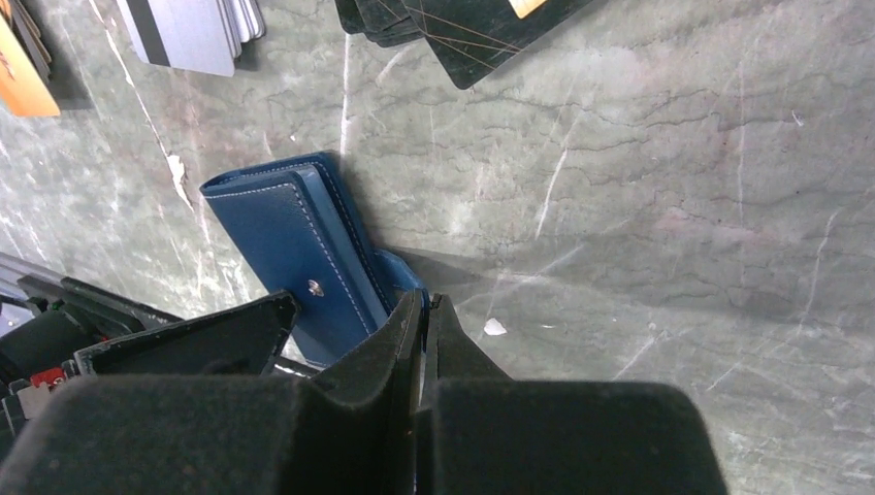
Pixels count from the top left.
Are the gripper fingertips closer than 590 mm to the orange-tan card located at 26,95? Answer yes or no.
Yes.

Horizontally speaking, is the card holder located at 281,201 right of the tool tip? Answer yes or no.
No.

